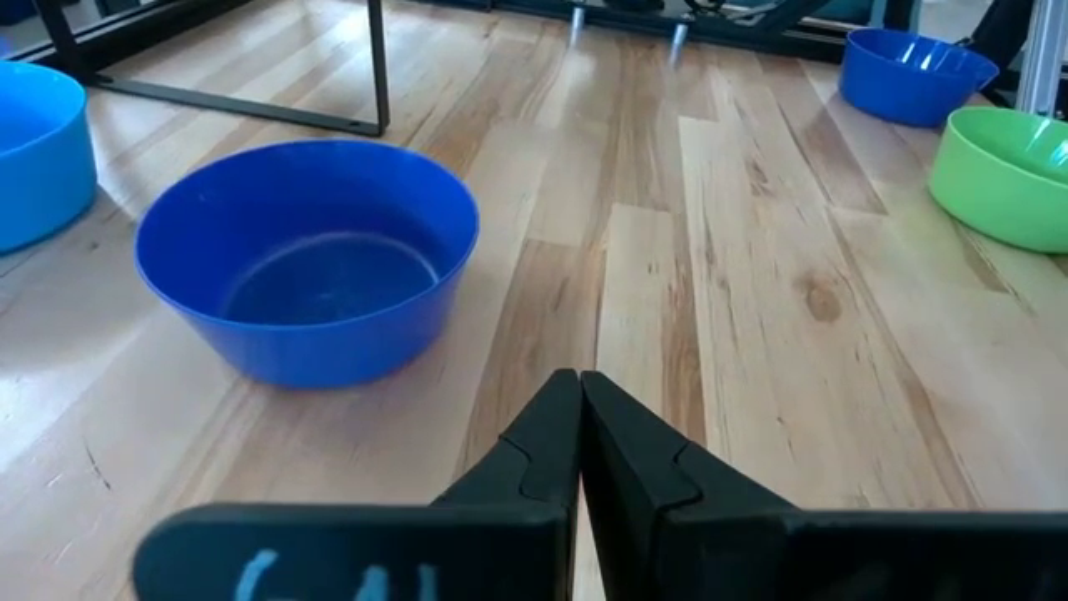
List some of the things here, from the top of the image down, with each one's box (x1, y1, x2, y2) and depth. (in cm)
black metal frame: [426, 0, 918, 63], 52.8 cm
blue bowl: [839, 28, 998, 127], 41.5 cm
blue bowl: [0, 62, 97, 252], 22.2 cm
green bowl: [928, 107, 1068, 254], 29.5 cm
blue bowl: [135, 140, 479, 389], 24.2 cm

